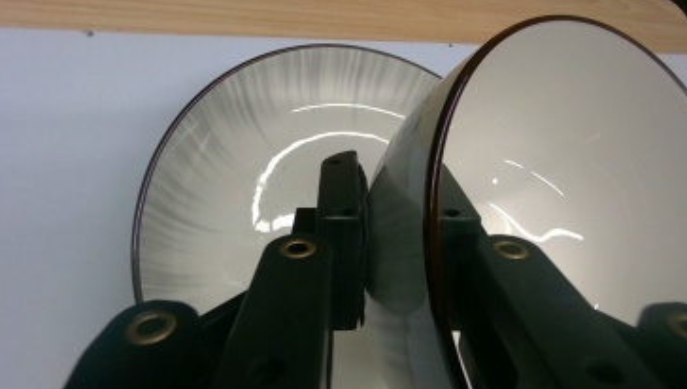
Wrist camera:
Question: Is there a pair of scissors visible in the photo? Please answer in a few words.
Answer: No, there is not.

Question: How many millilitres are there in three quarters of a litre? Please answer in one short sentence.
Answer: There are 750 millilitres in three quarters of a litre.

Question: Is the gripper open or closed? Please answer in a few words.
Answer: Closed on a bowl's side.

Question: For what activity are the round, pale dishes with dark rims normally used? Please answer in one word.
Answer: Eating

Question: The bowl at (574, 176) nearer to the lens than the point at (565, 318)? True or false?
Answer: False

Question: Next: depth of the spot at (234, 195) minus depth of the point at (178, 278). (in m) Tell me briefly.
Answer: About 0.028 m further away.

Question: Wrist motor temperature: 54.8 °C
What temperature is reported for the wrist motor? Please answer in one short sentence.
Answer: The wrist motor temperature is 54.8 °C.

